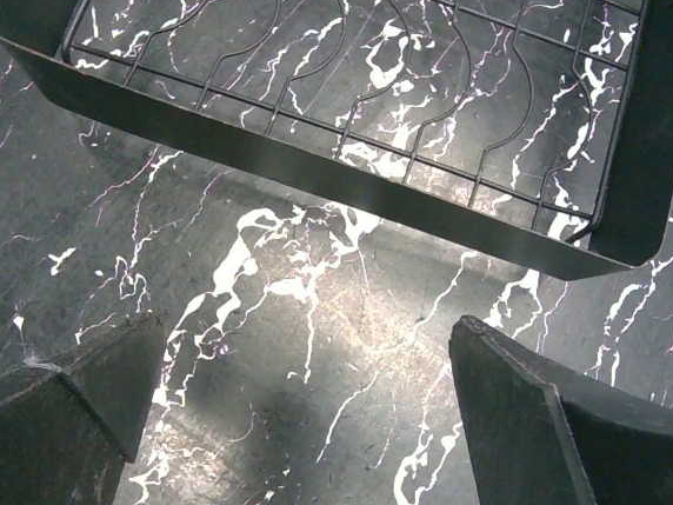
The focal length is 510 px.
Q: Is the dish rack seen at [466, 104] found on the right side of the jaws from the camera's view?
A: yes
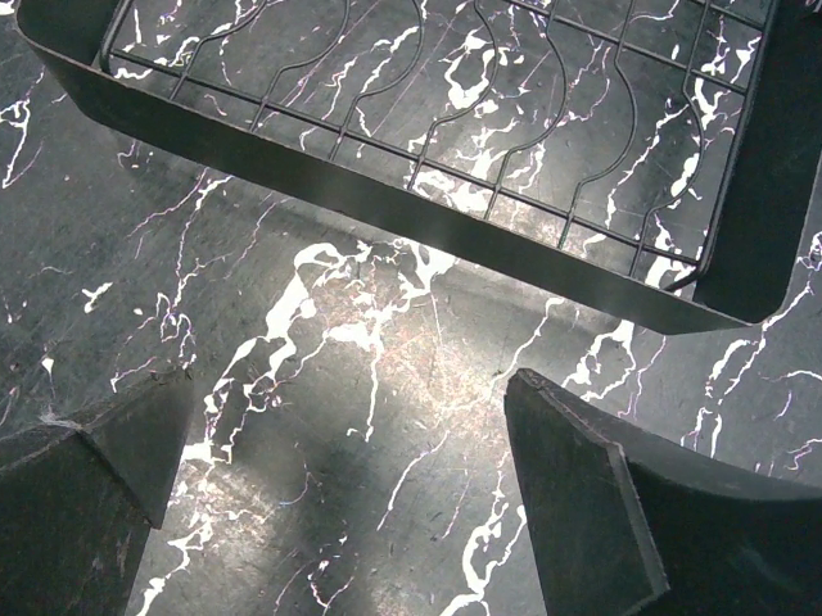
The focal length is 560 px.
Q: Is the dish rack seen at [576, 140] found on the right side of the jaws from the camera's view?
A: yes
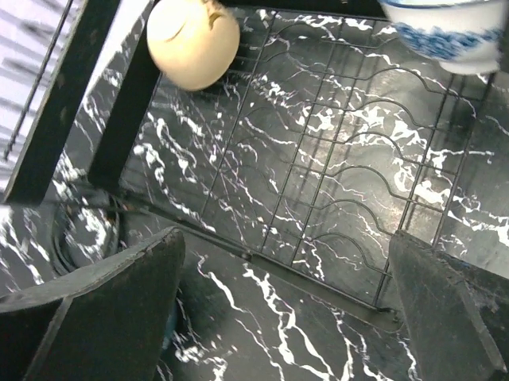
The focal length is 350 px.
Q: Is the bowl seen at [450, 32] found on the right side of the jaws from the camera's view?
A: yes
